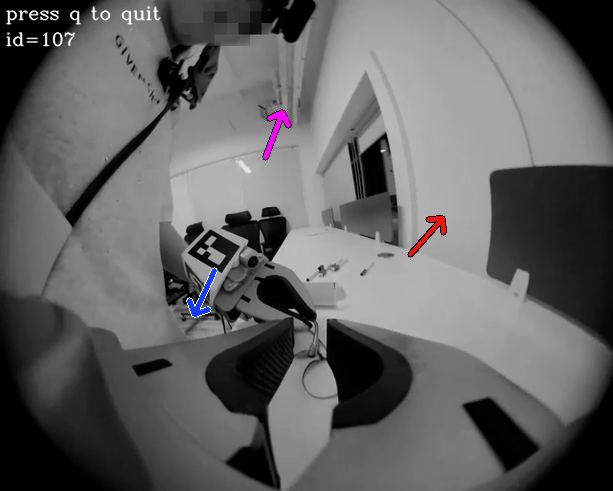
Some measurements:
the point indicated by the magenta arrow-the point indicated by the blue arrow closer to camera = point indicated by the blue arrow
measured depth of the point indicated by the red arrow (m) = 0.43
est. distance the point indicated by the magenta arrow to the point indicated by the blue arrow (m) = 3.50
